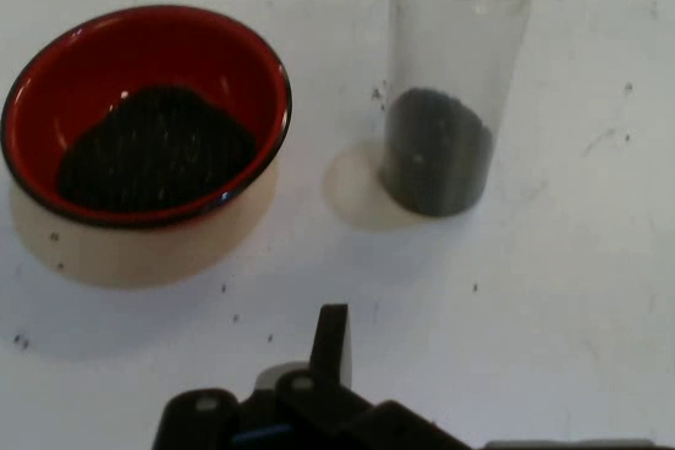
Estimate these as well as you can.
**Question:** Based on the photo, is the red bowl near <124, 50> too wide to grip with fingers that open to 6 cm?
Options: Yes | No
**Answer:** Yes

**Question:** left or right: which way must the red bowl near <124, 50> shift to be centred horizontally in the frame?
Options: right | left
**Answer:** right

